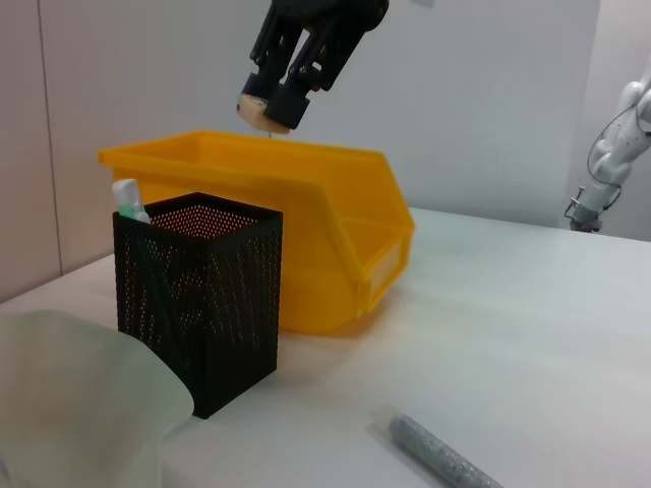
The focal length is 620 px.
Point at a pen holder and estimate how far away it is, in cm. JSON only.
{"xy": [197, 271], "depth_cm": 32.7}
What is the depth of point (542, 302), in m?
0.540
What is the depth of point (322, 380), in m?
0.400
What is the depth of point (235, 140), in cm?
56.5
